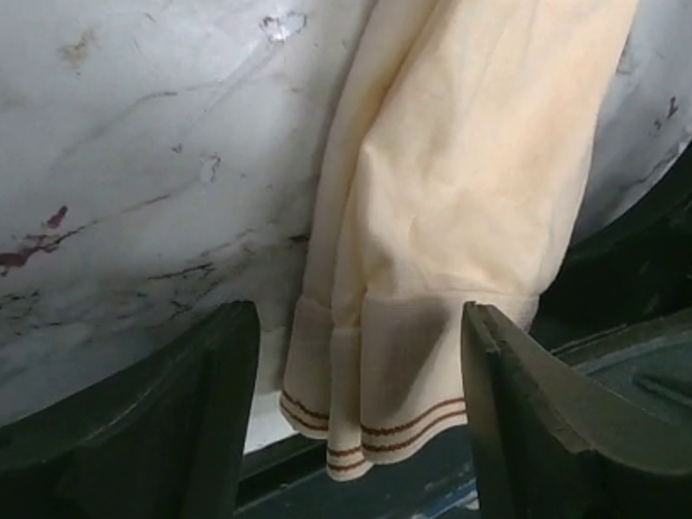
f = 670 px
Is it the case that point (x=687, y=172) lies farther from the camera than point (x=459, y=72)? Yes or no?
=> yes
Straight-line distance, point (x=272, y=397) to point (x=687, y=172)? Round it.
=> From point (x=272, y=397) to point (x=687, y=172) it is 16 centimetres.
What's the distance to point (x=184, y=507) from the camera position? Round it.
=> The camera depth at point (x=184, y=507) is 10 centimetres.
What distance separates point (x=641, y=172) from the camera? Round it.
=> The distance from the camera to point (x=641, y=172) is 25 centimetres.
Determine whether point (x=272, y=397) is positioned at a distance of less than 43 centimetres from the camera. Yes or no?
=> yes
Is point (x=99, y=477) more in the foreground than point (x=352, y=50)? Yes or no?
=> yes
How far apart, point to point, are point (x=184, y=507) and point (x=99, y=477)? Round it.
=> As the crow flies, point (x=184, y=507) to point (x=99, y=477) is 3 centimetres.
